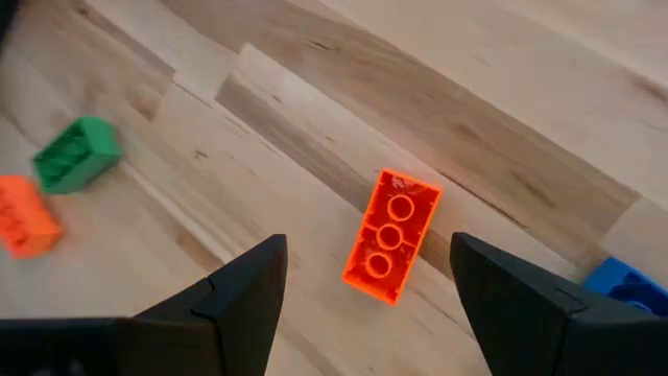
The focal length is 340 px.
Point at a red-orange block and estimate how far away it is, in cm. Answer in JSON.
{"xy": [391, 237], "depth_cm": 17.4}
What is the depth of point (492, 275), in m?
0.08
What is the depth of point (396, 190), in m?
0.17
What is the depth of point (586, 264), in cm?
16.5
